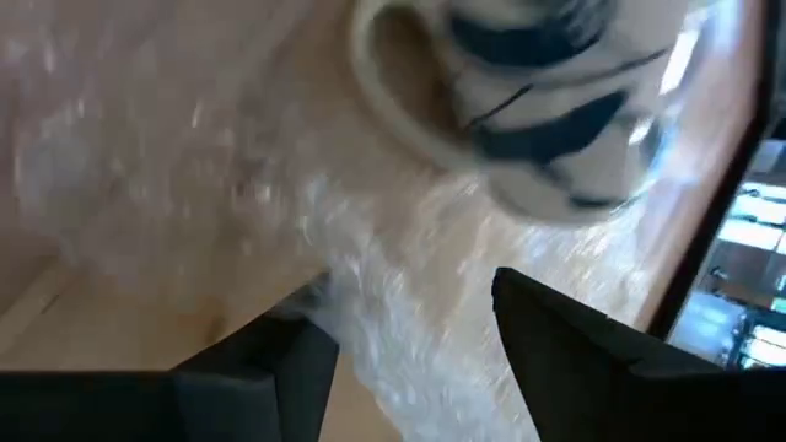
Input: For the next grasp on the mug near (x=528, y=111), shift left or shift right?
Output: I'm going with right.
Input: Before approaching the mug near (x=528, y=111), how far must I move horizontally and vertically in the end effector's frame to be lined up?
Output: Move 3 cm right and 4 cm up.
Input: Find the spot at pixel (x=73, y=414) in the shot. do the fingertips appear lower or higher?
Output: In the shot, the fingertips appear higher than the spot at pixel (x=73, y=414).
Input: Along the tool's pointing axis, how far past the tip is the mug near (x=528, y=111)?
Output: 3 cm.
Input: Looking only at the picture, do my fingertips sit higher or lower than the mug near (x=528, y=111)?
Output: The fingertips are lower in the picture.
